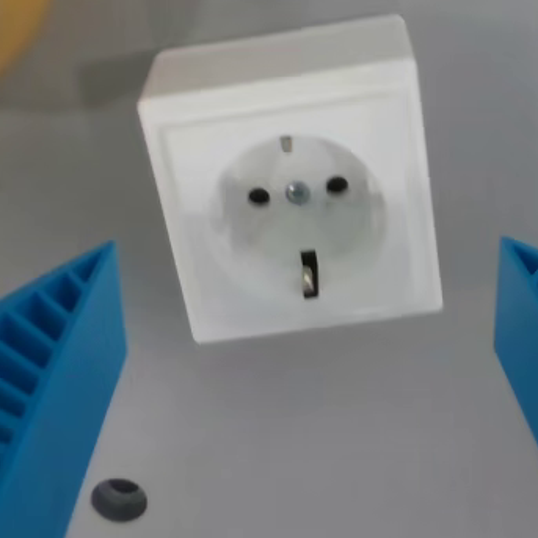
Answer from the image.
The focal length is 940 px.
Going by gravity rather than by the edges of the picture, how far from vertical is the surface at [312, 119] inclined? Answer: 77°
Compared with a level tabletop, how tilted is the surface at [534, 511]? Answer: 0°
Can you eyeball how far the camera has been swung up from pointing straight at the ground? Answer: 26°
